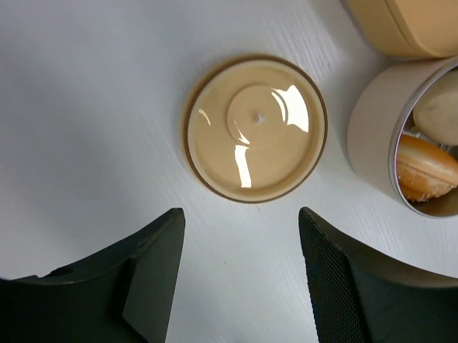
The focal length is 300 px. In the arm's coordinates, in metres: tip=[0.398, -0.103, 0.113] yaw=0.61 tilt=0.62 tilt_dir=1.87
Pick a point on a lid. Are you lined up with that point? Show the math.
Lid: at (254, 125)
Where the gripper would land, going straight down: (215, 169)
Gap right in the picture ≈ 0.030 m
Gap up in the picture ≈ 0.034 m
Picture right, in the arm's axes = (cos(yaw), sin(yaw)) = (cos(0.61), sin(0.61)) = (0.820, 0.573)
Picture up, in the arm's axes = (-sin(yaw), cos(yaw)) = (-0.573, 0.820)
Move = gap right · picture right + gap up · picture up = 0.030 · (0.820, 0.573) + 0.034 · (-0.573, 0.820) = (0.005, 0.045) m
Goal = tip + move = (0.398, -0.103) + (0.005, 0.045) = (0.403, -0.058) m
Length of the move = √(0.005² + 0.045²) = 0.045 m
Lined up (within 0.02 m)? 0.045 ≥ 0.02, so no
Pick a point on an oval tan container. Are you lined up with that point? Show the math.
Oval tan container: at (382, 113)
Where the gripper would land, going straight down: (215, 169)
Gap right in the picture ≈ 0.114 m
Gap up in the picture ≈ 0.043 m
Picture right, in the arm's axes = (cos(yaw), sin(yaw)) = (cos(0.61), sin(0.61)) = (0.820, 0.573)
Picture up, in the arm's axes = (-sin(yaw), cos(yaw)) = (-0.573, 0.820)
Move = gap right · picture right + gap up · picture up = 0.114 · (0.820, 0.573) + 0.043 · (-0.573, 0.820) = (0.069, 0.101) m
Goal = tip + move = (0.398, -0.103) + (0.069, 0.101) = (0.467, -0.002) m
Length of the move = √(0.069² + 0.101²) = 0.122 m
Lined up (within 0.02 m)? 0.122 ≥ 0.02, so no
